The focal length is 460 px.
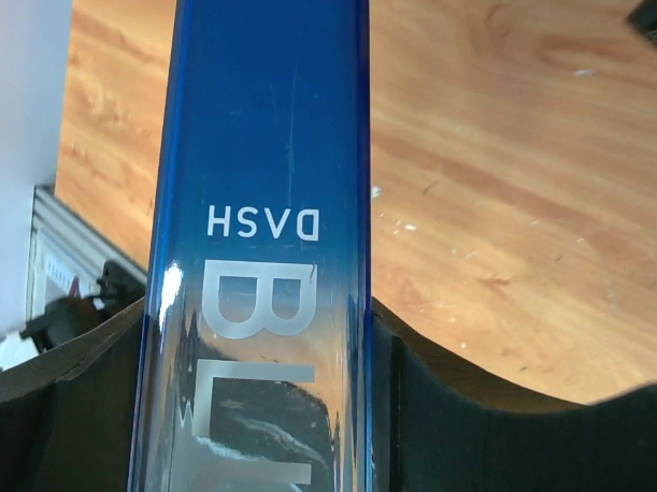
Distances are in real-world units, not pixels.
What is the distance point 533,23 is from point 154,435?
12.92 inches

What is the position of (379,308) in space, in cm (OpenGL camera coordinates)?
(1.3, -1.7, -12.7)

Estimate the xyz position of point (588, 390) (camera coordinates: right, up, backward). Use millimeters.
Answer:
(177, -99, -336)

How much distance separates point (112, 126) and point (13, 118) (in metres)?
0.18

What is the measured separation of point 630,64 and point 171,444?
0.32 meters

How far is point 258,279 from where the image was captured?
4.61 inches

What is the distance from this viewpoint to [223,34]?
0.426ft

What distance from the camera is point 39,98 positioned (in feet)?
2.03

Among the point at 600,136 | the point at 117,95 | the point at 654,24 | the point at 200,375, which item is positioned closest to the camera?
the point at 200,375

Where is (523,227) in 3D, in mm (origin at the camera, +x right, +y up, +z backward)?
(134, 13, -338)

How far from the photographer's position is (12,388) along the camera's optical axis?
0.07 metres

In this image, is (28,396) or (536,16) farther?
(536,16)

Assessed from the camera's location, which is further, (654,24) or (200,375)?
(654,24)

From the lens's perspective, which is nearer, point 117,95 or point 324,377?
point 324,377

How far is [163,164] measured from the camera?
123 mm

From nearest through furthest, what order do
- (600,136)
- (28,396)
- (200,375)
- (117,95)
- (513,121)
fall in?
(28,396)
(200,375)
(600,136)
(513,121)
(117,95)

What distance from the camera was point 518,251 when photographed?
0.34 meters

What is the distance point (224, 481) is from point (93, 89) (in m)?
0.59

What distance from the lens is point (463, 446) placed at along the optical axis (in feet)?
0.22

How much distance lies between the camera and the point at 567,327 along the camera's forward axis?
1.102 ft

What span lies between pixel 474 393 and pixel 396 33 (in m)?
0.34

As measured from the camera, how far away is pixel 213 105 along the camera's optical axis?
0.12 meters

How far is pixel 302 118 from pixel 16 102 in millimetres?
657
